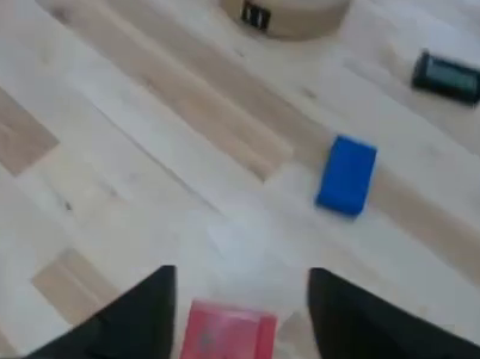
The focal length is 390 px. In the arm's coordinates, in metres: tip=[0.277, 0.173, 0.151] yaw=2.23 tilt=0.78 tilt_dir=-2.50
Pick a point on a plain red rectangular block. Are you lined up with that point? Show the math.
Plain red rectangular block: pixel (226, 344)
Going straight down, the gripper lands at: (219, 341)
Gap right in the picture ≈ 0.004 m
Gap up in the picture ≈ -0.002 m
Picture right, in the arm's axes = (cos(yaw), sin(yaw)) = (cos(2.23), sin(2.23)) = (-0.612, 0.790)
Picture up, in the arm's axes = (-sin(yaw), cos(yaw)) = (-0.790, -0.612)
Move = gap right × picture right + gap up × picture up = 0.004 × (-0.612, 0.790) + (-0.002) × (-0.790, -0.612) = (-0.001, 0.004) m
Target = tip + move = (0.277, 0.173) + (-0.001, 0.004) = (0.276, 0.177) m
Length of the move = √((-0.001)² + 0.004²) = 0.004 m
Lined up (within 0.02 m)? 0.004 < 0.02, so yes
